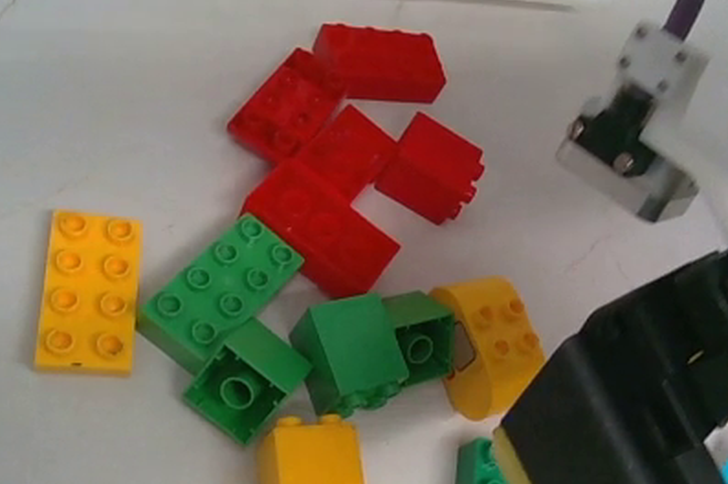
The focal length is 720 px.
**Question:** Which object has less sideways clearance from the picture's right border, the yellow brick at column 92, row 255 or the green brick at column 222, row 288?
**Answer:** the green brick

**Question:** Reading across the image the way English is read, which one comes earlier, the yellow brick at column 92, row 255 or the green brick at column 222, row 288?
**Answer:** the yellow brick

**Question:** Treated as a south-up map, would the yellow brick at column 92, row 255 lie to the north of the yellow-orange block at column 499, row 360?
**Answer:** no

